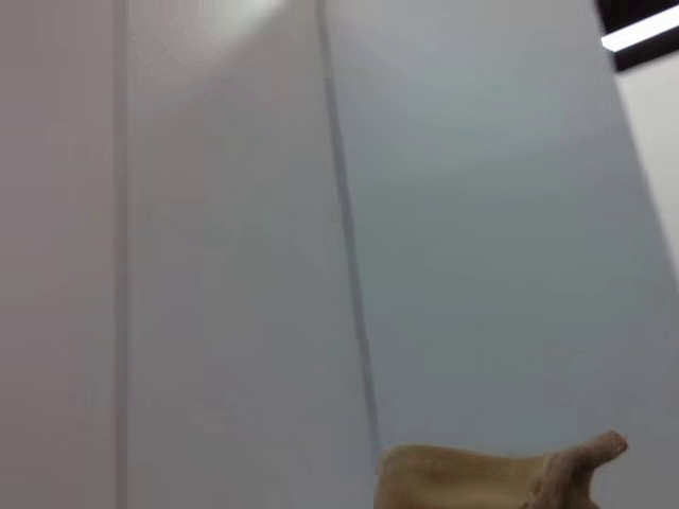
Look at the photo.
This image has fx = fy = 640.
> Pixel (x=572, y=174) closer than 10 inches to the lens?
no
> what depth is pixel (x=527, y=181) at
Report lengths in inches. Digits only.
32
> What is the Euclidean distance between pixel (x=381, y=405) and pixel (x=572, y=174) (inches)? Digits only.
15
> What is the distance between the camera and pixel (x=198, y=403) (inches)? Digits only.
26
